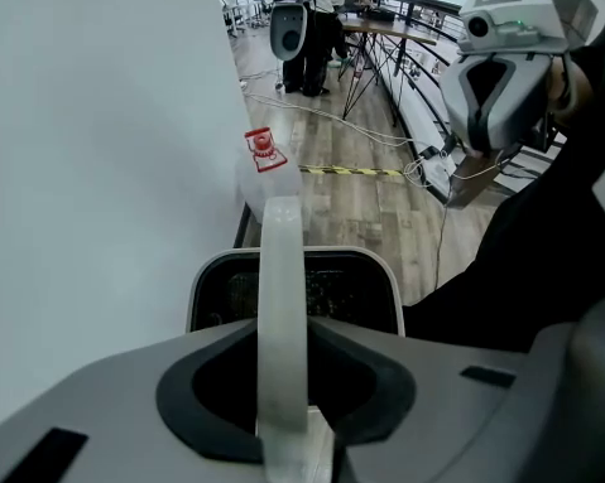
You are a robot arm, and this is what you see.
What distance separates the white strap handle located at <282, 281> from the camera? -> About 9.7 cm.
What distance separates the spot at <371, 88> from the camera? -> About 169.5 cm.
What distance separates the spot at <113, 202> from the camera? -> About 25.2 cm.
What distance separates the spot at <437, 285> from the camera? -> About 93.0 cm.
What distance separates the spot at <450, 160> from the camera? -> About 110.5 cm.
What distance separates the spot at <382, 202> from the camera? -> About 111.6 cm.
